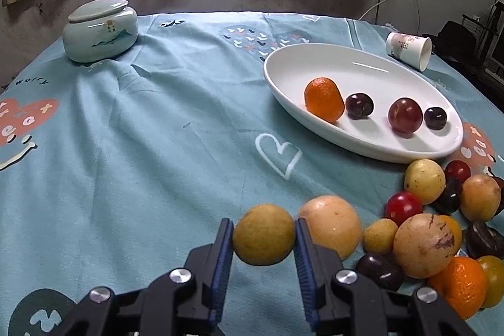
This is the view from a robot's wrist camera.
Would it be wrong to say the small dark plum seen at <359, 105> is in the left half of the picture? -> yes
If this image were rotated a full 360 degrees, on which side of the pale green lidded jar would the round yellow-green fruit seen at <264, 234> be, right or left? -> right
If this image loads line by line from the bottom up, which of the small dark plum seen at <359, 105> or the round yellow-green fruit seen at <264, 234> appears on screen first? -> the round yellow-green fruit
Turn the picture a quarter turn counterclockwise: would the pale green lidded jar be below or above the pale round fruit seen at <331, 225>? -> below
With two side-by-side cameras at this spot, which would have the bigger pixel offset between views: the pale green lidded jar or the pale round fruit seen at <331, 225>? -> the pale round fruit
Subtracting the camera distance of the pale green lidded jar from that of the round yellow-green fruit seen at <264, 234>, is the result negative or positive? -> negative
